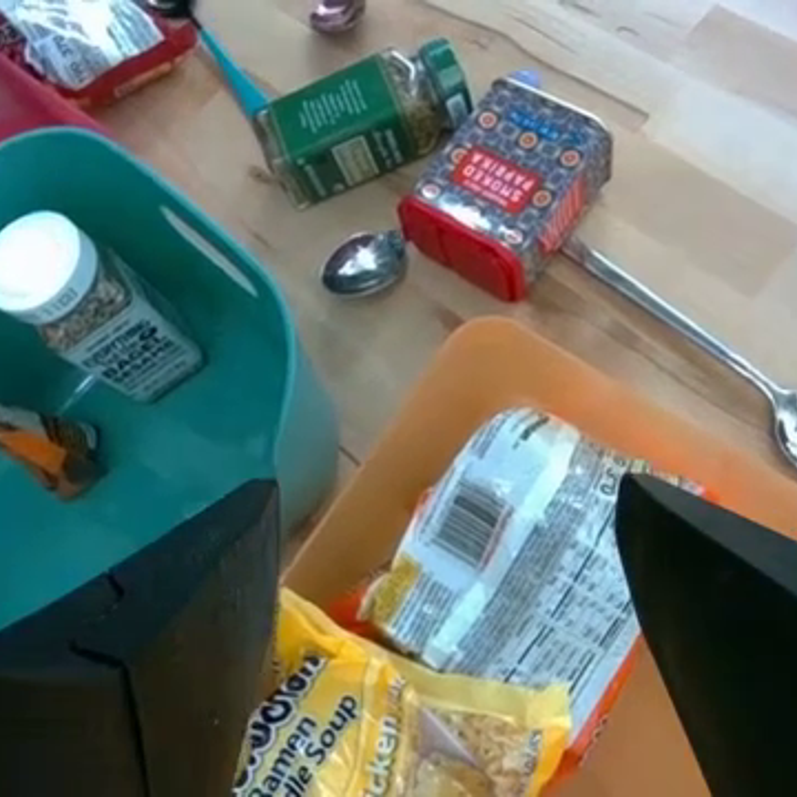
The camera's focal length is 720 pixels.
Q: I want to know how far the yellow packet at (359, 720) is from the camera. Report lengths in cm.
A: 26.5 cm
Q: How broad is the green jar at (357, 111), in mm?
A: 56 mm
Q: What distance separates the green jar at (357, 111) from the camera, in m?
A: 0.355 m
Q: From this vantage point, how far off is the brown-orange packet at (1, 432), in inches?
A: 11.7 in
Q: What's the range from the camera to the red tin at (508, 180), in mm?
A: 324 mm
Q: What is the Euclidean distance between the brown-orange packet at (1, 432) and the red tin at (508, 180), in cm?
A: 24.3 cm
